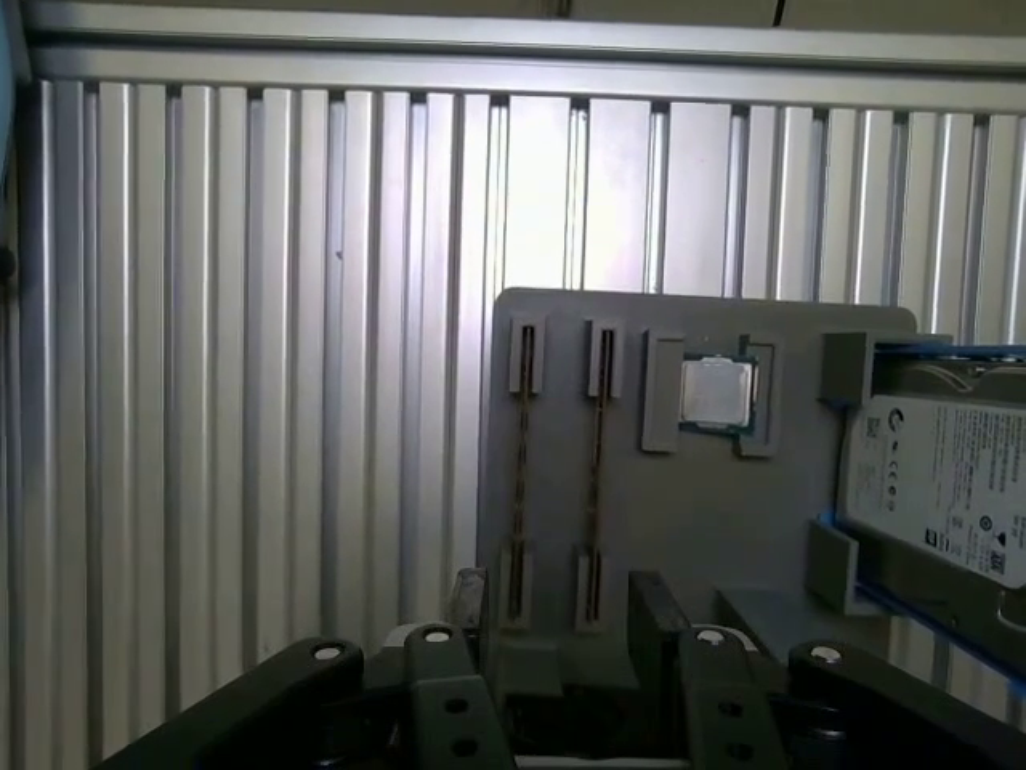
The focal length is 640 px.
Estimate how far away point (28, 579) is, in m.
0.319
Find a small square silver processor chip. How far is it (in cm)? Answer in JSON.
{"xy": [717, 384], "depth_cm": 29.7}
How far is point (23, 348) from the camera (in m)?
0.312
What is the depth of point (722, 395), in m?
0.297
